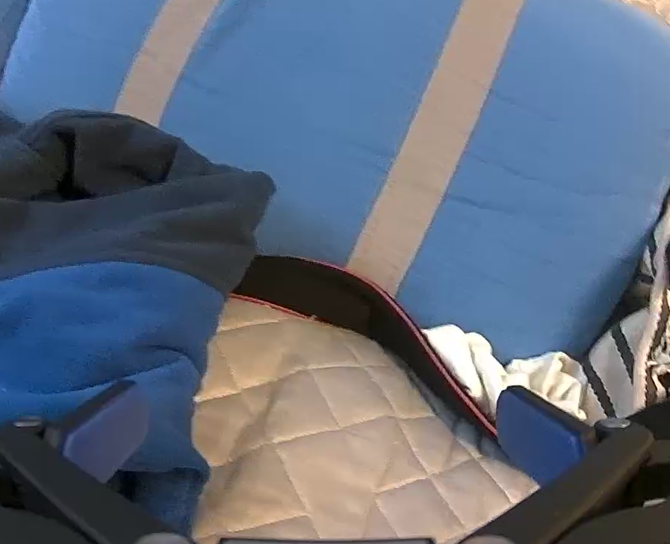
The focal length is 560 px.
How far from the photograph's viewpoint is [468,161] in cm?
37.9

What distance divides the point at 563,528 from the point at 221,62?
0.39 meters

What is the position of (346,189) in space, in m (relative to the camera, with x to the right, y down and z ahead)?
(0.008, -0.058, 0.391)

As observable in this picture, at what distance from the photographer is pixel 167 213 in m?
0.30

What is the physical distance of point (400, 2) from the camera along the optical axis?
372 millimetres

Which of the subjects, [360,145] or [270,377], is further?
[360,145]

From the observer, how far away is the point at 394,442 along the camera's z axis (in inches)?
13.02

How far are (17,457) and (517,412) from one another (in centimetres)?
10.2

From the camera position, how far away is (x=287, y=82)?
38.4 cm

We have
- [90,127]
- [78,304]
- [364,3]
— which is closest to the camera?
[78,304]

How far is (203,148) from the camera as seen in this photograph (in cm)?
39.8

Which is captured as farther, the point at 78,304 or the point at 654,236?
the point at 654,236

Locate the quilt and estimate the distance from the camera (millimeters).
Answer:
(328, 422), 320 millimeters

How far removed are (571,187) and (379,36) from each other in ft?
0.58

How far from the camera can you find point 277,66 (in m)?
0.38

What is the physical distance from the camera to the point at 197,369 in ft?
0.93

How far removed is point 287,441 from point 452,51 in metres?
0.28

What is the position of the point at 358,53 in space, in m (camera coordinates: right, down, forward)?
(0.017, -0.156, 0.377)
